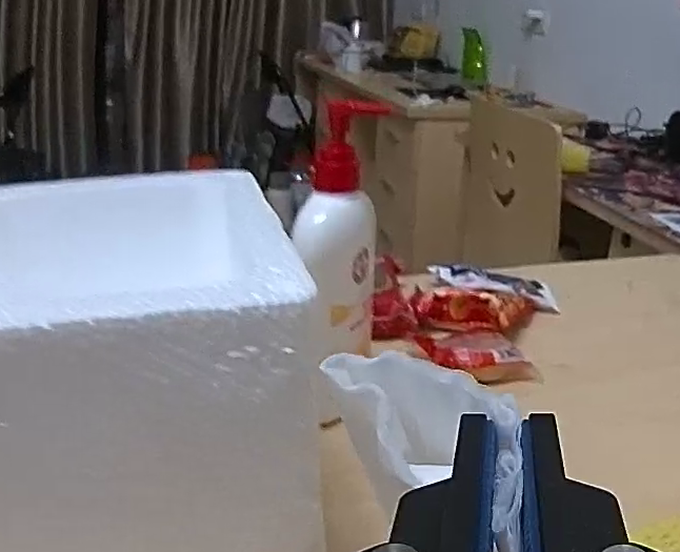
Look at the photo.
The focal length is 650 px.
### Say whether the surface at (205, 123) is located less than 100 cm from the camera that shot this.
No

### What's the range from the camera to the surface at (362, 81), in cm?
The surface at (362, 81) is at a depth of 232.4 cm.

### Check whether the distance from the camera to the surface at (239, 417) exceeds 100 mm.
Yes

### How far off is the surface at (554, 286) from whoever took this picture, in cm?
The camera sees the surface at (554, 286) at a depth of 62.2 cm.

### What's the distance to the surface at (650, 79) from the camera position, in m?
The distance from the camera to the surface at (650, 79) is 1.530 m.

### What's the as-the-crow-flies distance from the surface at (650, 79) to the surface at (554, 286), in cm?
Between the surface at (650, 79) and the surface at (554, 286), the distance is 121.4 cm.

